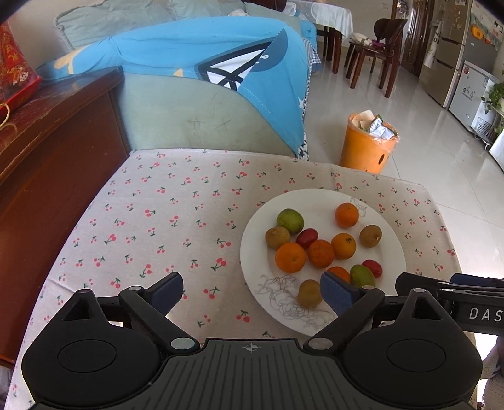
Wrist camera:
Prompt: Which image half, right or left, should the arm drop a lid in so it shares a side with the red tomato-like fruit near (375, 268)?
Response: right

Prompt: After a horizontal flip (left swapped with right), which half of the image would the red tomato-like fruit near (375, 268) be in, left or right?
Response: left

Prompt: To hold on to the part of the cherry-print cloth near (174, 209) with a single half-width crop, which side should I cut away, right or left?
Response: right

